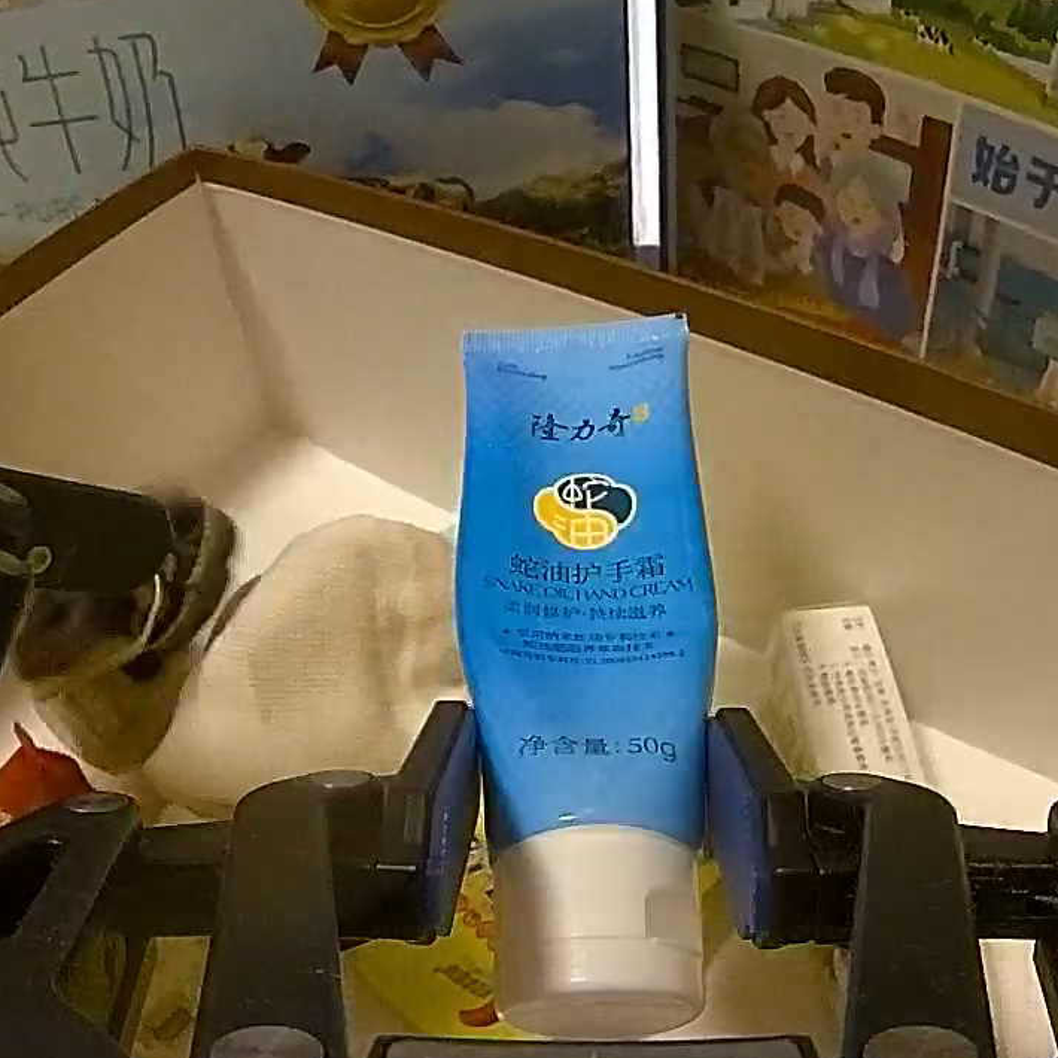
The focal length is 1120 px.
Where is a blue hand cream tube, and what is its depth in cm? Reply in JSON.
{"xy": [584, 569], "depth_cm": 16.1}
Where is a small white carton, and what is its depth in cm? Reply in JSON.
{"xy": [842, 696], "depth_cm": 26.1}
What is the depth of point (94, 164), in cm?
34.5
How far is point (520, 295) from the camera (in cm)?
28.4
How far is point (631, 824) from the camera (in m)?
0.129
